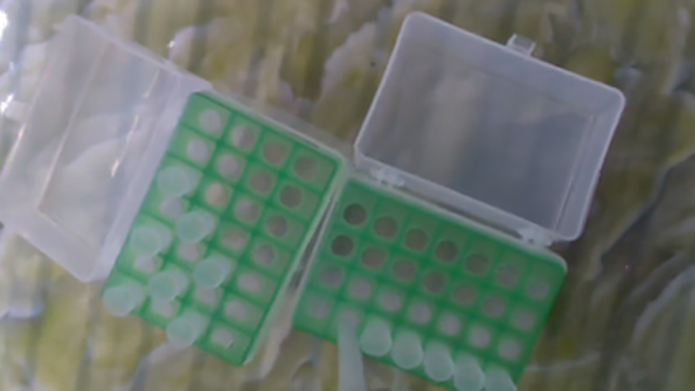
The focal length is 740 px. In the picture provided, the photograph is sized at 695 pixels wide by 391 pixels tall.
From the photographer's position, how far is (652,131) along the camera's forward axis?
0.496m

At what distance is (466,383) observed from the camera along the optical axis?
0.386m

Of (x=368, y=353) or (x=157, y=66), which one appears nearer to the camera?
(x=368, y=353)

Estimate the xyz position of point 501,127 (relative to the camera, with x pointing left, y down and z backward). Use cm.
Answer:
(-10.3, -4.6, -49.9)

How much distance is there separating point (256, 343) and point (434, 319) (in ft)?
0.308

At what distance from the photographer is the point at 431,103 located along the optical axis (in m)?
0.499

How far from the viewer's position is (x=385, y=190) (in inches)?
14.95

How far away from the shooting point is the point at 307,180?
1.241 ft

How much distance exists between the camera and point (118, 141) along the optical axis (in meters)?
0.518

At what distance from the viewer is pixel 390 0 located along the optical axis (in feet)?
1.624

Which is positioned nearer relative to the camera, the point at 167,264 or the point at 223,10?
the point at 167,264

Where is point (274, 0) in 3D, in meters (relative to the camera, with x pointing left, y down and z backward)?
(0.048, -0.130, -0.500)

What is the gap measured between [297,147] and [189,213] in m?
0.064

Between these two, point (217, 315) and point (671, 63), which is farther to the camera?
point (671, 63)

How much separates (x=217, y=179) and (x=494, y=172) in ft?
0.678

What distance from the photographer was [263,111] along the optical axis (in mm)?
511

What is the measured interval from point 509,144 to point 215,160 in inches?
8.43

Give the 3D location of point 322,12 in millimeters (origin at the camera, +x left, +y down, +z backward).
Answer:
(16, -122, -499)

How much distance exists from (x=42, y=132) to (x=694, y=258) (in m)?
0.456

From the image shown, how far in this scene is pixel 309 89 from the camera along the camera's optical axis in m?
0.507

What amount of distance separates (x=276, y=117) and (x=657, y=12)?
0.261 metres
